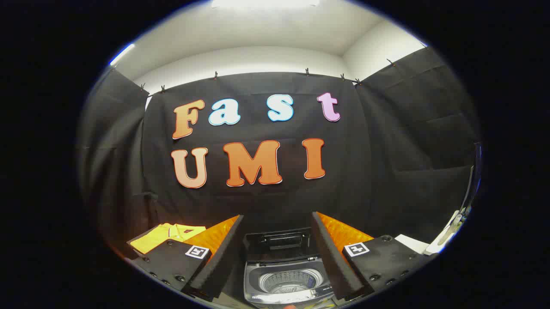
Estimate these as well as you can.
Which is the more faraway one, the spot at pixel x=206, y=193 or the spot at pixel x=346, y=94? Format: JSON Answer: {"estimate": "spot at pixel x=346, y=94"}
The spot at pixel x=206, y=193 is how far from the spot at pixel x=357, y=206, in metres? Format: JSON Answer: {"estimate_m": 1.238}
Any idea how far the spot at pixel x=343, y=215 is from the spot at pixel x=288, y=146, in metres? Format: JSON Answer: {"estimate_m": 0.804}
Is the spot at pixel x=357, y=206 out past 2.5 m from the camera? Format: JSON Answer: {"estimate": false}
depth from camera for the spot at pixel x=288, y=146
Measure in metres. Format: JSON Answer: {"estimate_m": 0.981}
